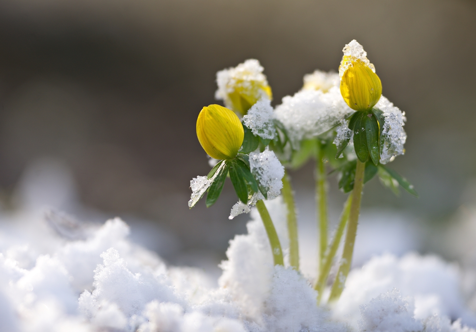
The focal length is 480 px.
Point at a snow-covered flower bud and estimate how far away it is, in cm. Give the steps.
Location: (359, 78)
Endpoints: (350, 42), (365, 110)
Span in pixels = sqrt((365 - 350)^2 + (110 - 42)^2) = 70 px
Real span: about 2.1 cm
Distance from the camera = focal length * real span / span in pixels = 480 * 2.1 / 70 = 14.4 cm
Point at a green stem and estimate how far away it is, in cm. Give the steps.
Location: (350, 234)
Endpoints: (336, 300), (363, 163)
Span in pixels = sqrt((363 - 336)^2 + (300 - 163)^2) = 140 px
Real span: about 4.8 cm
Distance from the camera = focal length * real span / span in pixels = 480 * 4.8 / 140 = 16.5 cm
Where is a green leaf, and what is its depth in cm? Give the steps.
Location: (373, 137)
Endpoints: (370, 112), (375, 165)
Span in pixels = sqrt((375 - 370)^2 + (165 - 112)^2) = 53 px
Real span: about 1.6 cm
Distance from the camera = focal length * real span / span in pixels = 480 * 1.6 / 53 = 14.5 cm
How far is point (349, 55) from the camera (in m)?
0.151
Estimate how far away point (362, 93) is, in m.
0.147
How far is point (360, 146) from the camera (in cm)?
14.8
